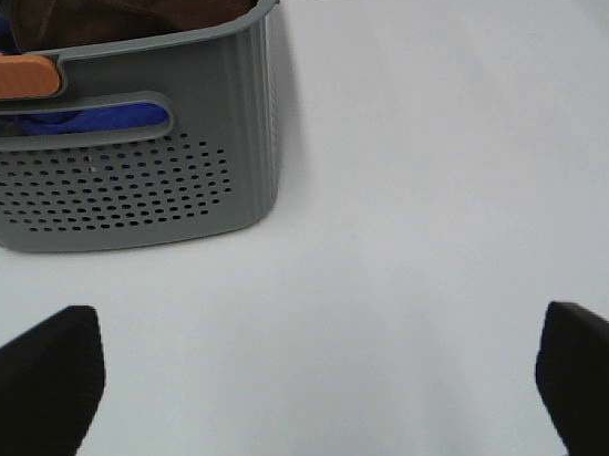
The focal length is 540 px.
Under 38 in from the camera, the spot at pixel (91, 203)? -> yes
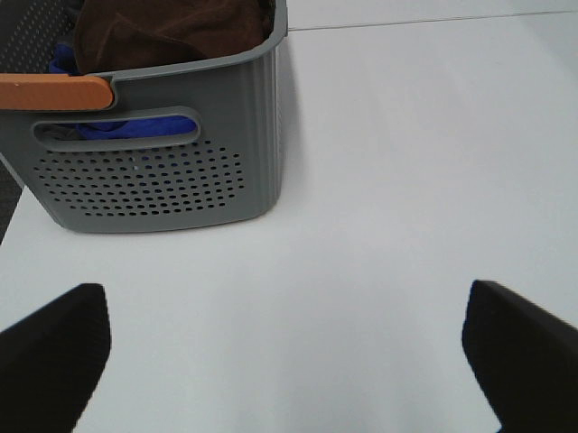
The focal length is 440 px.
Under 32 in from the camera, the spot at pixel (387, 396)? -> yes
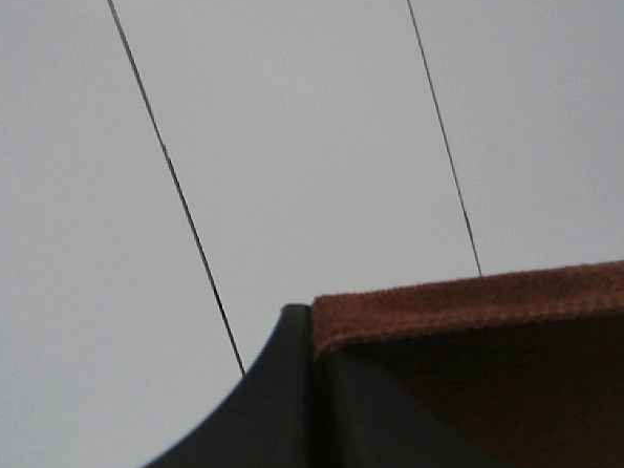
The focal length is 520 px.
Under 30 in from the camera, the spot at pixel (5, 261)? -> yes
